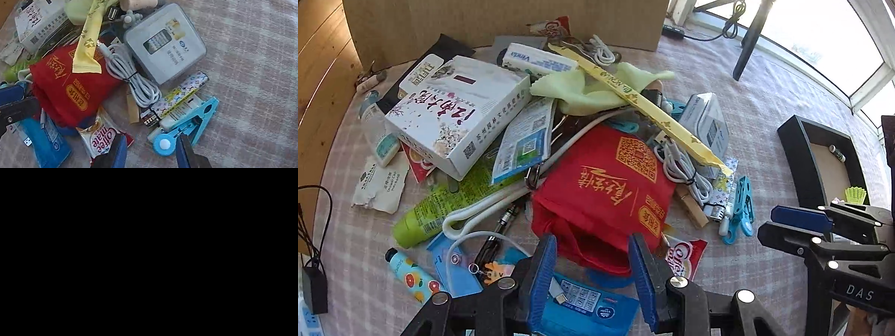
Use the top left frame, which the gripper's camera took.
Is it the coffee creamer sachet at (100, 140) or the blue clip at (190, 122) that's farther from the camera?
The coffee creamer sachet lies farther out.
Grasp planning: width of the grey case at (165, 43)?
6.8 cm, roughly.
Could you estimate how far the grey case at (165, 43) is from the camera?
Somewhere near 18.7 cm.
